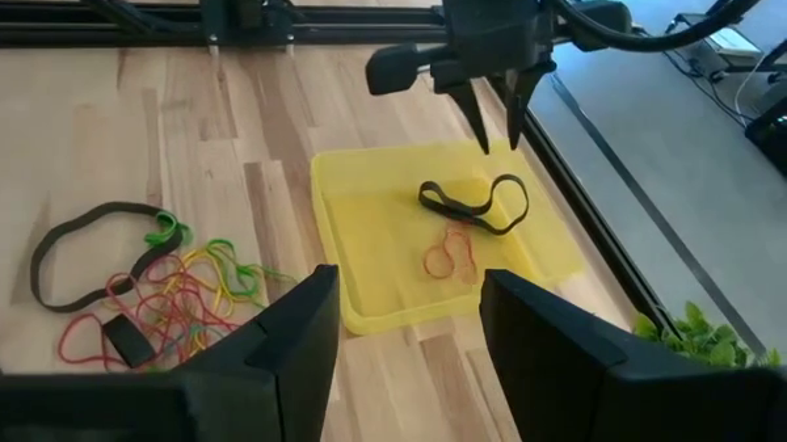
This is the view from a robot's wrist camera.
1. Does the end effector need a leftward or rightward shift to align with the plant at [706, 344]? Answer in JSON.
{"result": "right"}
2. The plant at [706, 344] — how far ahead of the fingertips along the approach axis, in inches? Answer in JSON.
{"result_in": 8.2}
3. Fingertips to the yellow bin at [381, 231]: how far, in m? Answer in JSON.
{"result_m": 0.372}
